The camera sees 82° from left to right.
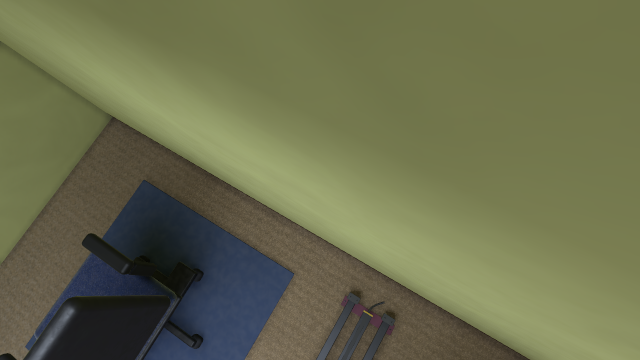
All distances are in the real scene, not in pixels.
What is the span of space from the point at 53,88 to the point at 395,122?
262.9cm

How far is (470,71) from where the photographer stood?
0.620ft

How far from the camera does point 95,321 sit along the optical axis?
1272 millimetres

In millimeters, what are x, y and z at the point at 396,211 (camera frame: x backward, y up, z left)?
(-552, -47, -115)

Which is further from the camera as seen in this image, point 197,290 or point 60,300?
point 197,290

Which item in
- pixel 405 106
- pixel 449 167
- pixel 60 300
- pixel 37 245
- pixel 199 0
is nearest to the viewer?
pixel 405 106

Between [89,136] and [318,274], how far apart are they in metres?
1.91

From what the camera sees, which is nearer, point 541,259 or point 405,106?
point 405,106

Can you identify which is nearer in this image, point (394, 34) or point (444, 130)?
point (394, 34)

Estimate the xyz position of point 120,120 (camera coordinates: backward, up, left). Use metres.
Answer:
(-2.553, 0.414, 1.390)

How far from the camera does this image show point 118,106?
1.58 m

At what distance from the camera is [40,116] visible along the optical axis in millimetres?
2248

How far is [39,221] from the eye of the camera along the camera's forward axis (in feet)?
8.32

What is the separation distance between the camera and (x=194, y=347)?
2.10m

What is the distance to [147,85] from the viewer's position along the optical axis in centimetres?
73.7

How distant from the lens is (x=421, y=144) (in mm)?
298

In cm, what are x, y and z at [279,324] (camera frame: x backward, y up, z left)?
(-213.1, -84.0, 23.6)

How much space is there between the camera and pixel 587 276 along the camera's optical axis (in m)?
0.36

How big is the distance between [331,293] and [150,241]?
121.5cm

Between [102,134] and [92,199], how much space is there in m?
0.49

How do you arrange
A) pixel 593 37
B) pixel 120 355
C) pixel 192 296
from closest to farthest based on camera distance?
1. pixel 593 37
2. pixel 120 355
3. pixel 192 296

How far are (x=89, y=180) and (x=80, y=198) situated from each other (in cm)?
13.6

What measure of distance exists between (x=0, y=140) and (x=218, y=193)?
49.30 inches
